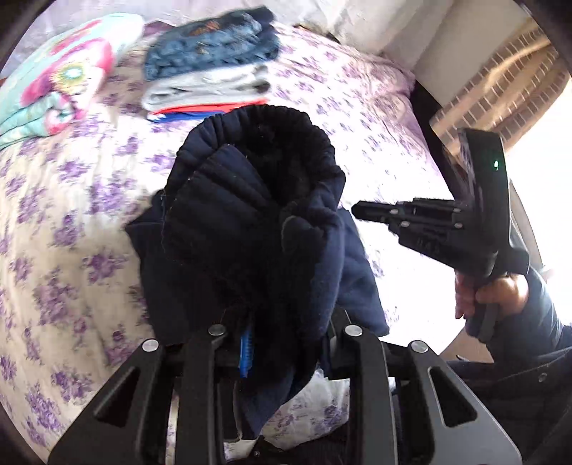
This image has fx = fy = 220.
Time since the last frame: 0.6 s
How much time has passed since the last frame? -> It has been 0.6 s since the last frame.
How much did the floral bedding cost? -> Can't tell from the photo.
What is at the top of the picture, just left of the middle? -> It is a stack of folded cloth items.
If you measured from the camera, how much farther would the spot at pixel <166, 269> be than the point @ <257, 200> in cm? -> 8.2 cm.
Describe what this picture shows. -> A gripper is over a bunched dark navy cloth on a white surface with a purple floral pattern, with folded fabrics behind it and a hand holding another black device on the right.
